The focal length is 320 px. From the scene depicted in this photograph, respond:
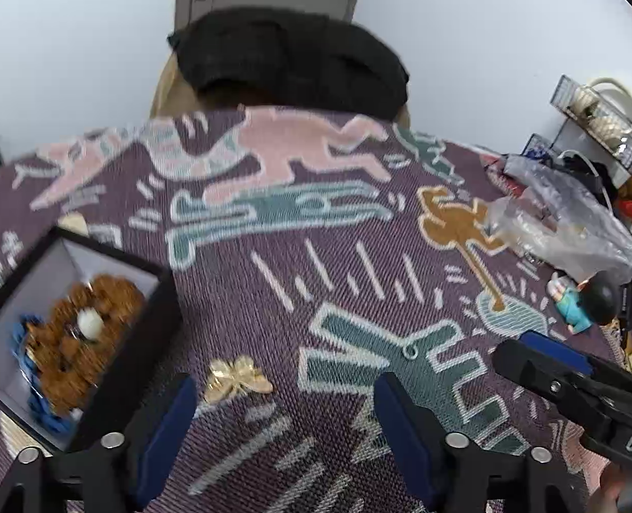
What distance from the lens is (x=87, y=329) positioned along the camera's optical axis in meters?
0.147

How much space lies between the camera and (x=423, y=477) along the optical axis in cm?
6.3

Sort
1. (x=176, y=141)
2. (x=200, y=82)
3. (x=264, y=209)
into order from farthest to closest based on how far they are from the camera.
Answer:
(x=200, y=82), (x=176, y=141), (x=264, y=209)

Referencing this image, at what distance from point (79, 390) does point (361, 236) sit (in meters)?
0.260

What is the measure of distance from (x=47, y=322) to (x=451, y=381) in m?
0.290

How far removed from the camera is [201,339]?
0.638 ft

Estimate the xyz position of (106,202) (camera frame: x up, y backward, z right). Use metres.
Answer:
(0.060, -0.260, -0.205)

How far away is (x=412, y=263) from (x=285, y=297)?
0.132 metres

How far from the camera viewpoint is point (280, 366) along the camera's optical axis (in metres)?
0.196

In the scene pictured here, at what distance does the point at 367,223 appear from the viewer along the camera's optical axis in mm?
316

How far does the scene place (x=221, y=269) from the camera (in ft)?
0.777

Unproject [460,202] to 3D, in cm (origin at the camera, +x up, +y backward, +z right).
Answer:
(7.9, -40.2, 20.1)

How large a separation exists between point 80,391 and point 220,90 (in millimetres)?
517

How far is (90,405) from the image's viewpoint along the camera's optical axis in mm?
100

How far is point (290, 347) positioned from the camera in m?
0.206

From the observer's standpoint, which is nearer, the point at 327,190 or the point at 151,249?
the point at 151,249

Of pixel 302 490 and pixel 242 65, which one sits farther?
pixel 242 65

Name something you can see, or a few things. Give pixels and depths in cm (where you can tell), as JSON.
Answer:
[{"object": "black cushion", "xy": [291, 66], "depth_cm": 52.8}, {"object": "crumpled clear plastic bag", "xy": [557, 224]}, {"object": "gold butterfly brooch", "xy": [237, 379], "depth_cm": 18.2}, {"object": "black box", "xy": [65, 342], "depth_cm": 13.6}, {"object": "patterned purple cloth", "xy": [331, 265], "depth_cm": 26.5}]
